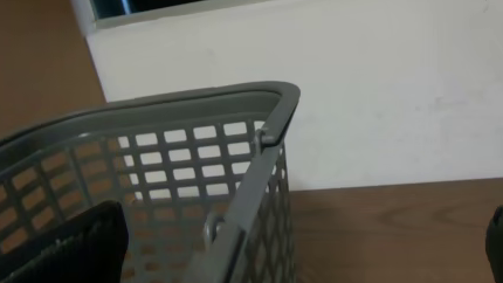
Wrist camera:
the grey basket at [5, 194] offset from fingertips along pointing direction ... 8.1 inches
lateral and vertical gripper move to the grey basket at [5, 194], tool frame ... Left: 11.3 inches / down: 6.9 inches
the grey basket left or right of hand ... Left
